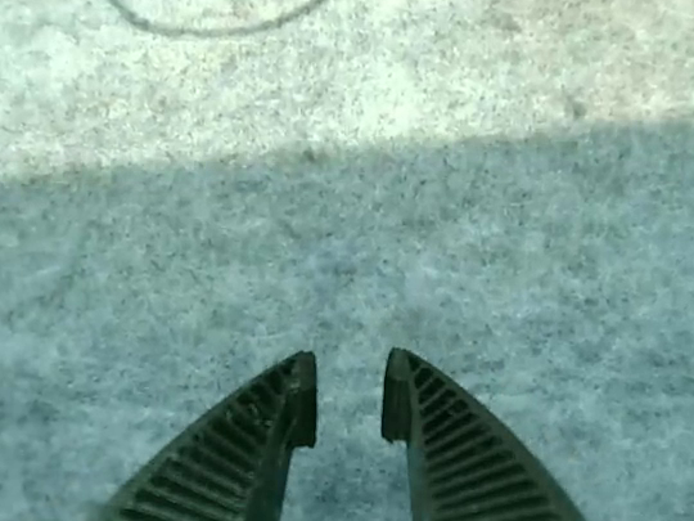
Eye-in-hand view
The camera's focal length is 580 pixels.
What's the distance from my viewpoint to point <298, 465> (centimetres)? Roughly 14.0 centimetres
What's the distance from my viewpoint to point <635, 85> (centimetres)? Roughly 16.0 centimetres
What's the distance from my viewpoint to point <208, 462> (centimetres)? Roughly 9.4 centimetres
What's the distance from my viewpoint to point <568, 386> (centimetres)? Roughly 13.8 centimetres
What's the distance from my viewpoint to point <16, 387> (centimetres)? Roughly 15.4 centimetres
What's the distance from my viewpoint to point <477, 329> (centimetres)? Roughly 14.5 centimetres
